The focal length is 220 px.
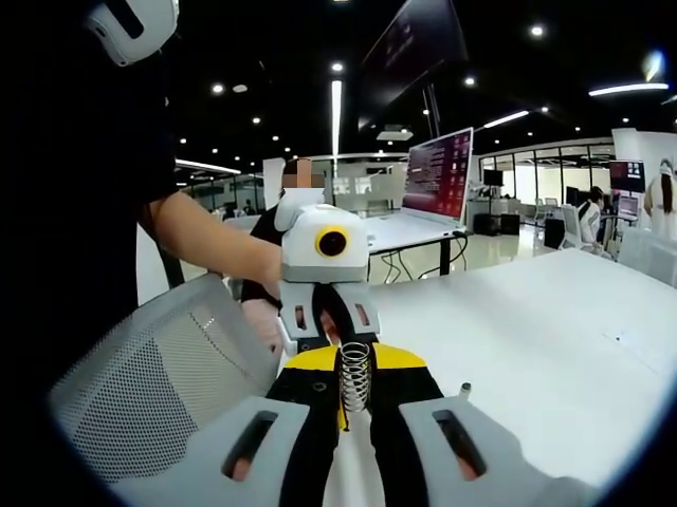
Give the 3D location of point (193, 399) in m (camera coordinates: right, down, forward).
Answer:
(-0.159, 0.155, 0.148)

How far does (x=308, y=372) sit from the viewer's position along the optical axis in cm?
8.0

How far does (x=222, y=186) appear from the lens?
5112 millimetres

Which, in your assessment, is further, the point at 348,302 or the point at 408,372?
the point at 348,302

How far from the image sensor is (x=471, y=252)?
338.6cm

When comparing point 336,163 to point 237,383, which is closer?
point 237,383

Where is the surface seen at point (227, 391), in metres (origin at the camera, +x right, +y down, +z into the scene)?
(-0.142, 0.169, 0.198)

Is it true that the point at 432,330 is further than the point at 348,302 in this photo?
Yes

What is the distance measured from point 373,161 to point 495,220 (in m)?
3.179

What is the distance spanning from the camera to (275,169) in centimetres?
500.5

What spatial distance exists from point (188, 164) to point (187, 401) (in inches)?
234.34

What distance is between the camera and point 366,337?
0.534ft

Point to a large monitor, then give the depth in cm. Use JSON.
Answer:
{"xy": [434, 170], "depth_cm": 57.6}

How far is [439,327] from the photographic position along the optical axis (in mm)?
368

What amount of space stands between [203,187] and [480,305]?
6.385 metres

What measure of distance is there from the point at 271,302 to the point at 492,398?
36.40 inches

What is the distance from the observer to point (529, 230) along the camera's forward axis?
413.1cm

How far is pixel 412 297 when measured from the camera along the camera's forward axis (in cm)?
50.3
